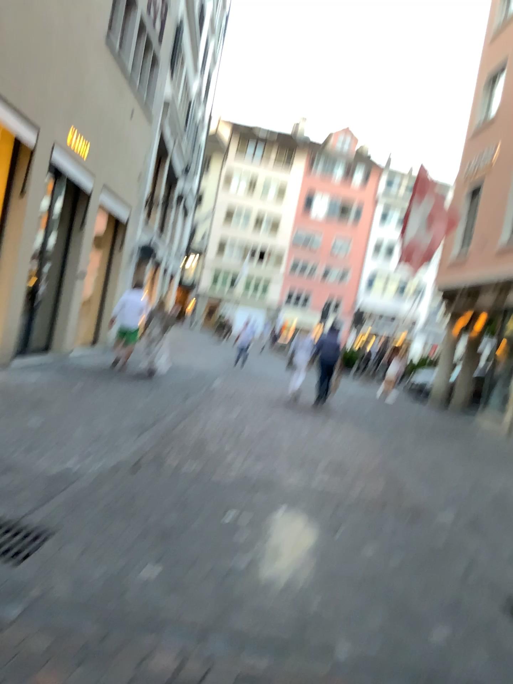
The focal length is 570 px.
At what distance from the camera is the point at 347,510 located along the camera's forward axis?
339cm

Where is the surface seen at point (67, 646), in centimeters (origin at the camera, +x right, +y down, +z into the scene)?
(-78, 129, 234)

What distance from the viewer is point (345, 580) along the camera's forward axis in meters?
2.66

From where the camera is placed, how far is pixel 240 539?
2.95m

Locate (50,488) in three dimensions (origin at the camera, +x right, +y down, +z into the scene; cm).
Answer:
(-125, 94, 346)

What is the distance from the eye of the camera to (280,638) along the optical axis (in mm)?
2270

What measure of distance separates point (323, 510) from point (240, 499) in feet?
1.64

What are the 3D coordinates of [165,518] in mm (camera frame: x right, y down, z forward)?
(-495, 1012, 3123)

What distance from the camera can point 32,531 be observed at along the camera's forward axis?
9.52 ft

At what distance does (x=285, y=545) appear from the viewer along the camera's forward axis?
9.68 ft

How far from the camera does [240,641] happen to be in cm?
229

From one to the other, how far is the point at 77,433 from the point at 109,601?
2235 millimetres

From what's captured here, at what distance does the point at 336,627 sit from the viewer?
231 centimetres

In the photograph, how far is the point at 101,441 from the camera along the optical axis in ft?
13.9
